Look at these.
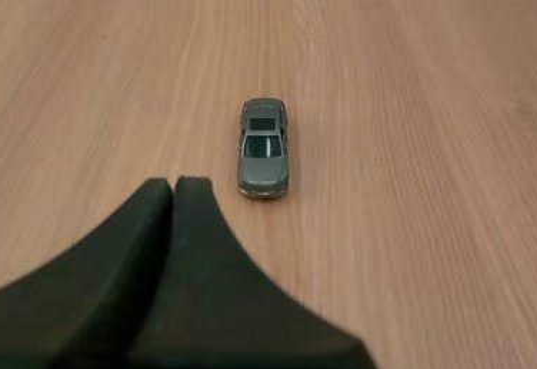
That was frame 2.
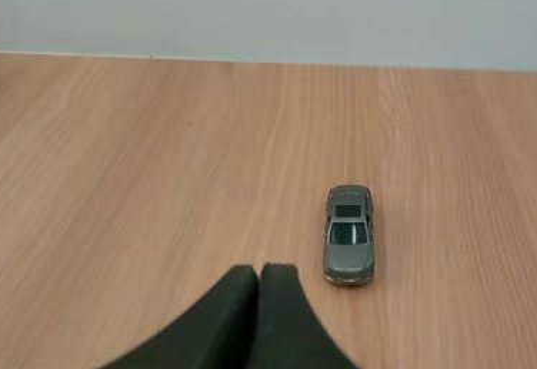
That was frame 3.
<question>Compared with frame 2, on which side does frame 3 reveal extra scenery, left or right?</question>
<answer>Left</answer>
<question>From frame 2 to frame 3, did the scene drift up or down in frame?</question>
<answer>Down</answer>
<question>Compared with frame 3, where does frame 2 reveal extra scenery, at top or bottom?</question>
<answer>Bottom</answer>
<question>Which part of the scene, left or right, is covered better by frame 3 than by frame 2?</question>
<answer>Left</answer>
